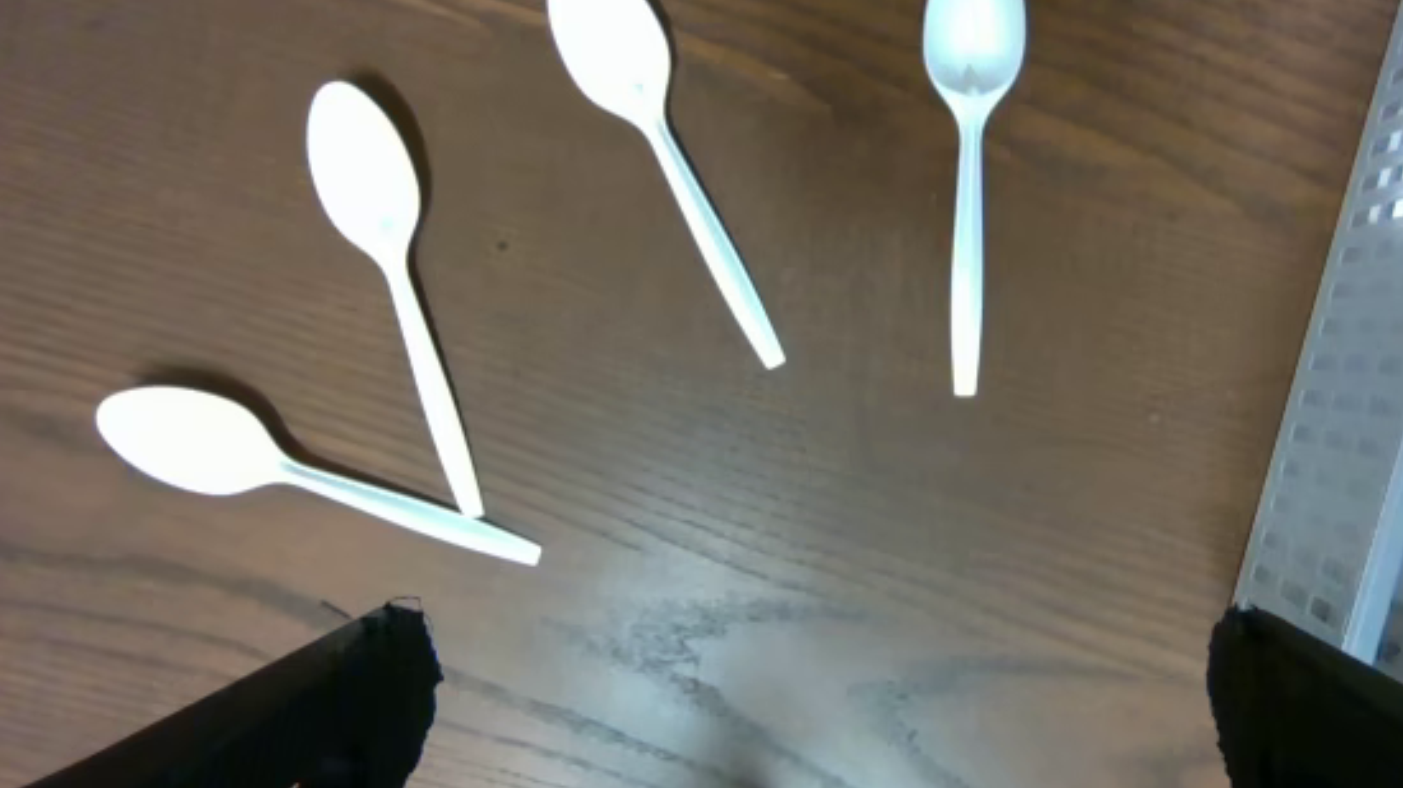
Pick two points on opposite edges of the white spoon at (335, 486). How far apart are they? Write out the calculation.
Real size ≈ 17.2 cm
Edge pixels: (98, 408), (539, 554)
Size in the image = √((539 − 98)² + (554 − 408)²) = 465 px
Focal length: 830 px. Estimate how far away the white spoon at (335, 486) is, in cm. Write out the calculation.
Depth = focal length × real size / size in the image = 830 × 17.2 / 465 = 30.7 cm
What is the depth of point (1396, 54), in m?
0.304
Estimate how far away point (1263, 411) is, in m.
0.316
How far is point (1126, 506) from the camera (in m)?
0.318
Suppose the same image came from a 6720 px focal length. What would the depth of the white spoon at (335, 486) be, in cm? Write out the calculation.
Depth = focal length × real size / size in the image = 6720 × 17.2 / 465 = 248.6 cm
